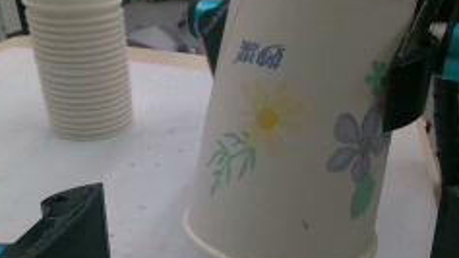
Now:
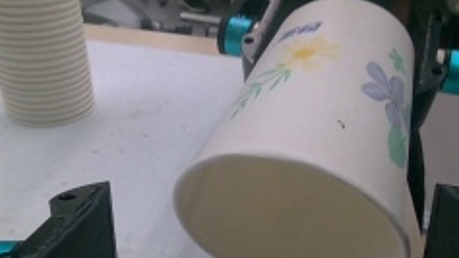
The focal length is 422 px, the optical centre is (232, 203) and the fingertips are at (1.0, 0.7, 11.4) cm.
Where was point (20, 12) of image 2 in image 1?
[68, 31]
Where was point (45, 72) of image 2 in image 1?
[88, 88]
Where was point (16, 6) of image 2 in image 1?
[65, 25]
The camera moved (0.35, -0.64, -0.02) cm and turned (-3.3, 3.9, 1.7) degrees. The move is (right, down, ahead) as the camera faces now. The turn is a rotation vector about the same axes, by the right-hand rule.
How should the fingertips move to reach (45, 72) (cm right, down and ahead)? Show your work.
In image 1: (88, 88)
Lens distortion: small
Without the rotation = (88, 88) rotated by (3.3, -3.9, -1.7) degrees = (48, 63)
Parallax in y = 63 - 72 = -9 px, too small to triangulate
Depth by eye ≈ 31.2 cm
Right of the camera ≈ -14.0 cm
Down from the camera ≈ -9.7 cm
From the fingertips = (right, down, depth) - fingertips = (-14.0, -9.7, 31.2) - (1.0, 0.7, 11.4) = (-15.0, -10.4, 19.8) cm
Between the fingers? no
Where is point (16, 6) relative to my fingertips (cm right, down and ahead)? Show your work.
In image 1: (65, 25)
Lens distortion: small, but the shift is too small to rely on once the turn is undone
Depth by eye ≈ 28.2 cm
Right of the camera ≈ -14.6 cm
Down from the camera ≈ -13.3 cm
From the fingertips = (right, down, depth) - fingertips = (-14.6, -13.3, 28.2) - (1.0, 0.7, 11.4) = (-15.6, -14.0, 16.8) cm
Between the fingers? no
